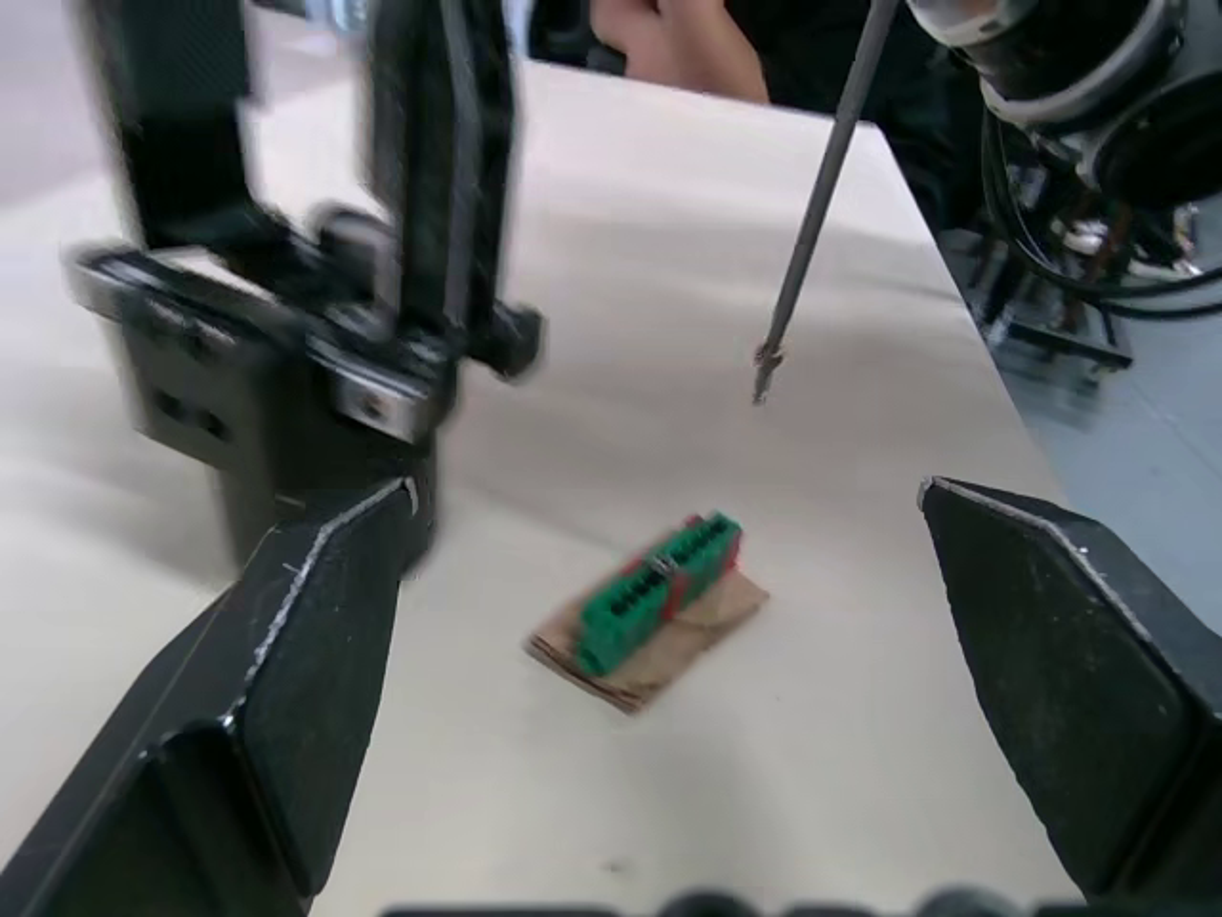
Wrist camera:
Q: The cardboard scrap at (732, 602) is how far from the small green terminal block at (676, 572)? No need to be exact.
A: 2 centimetres
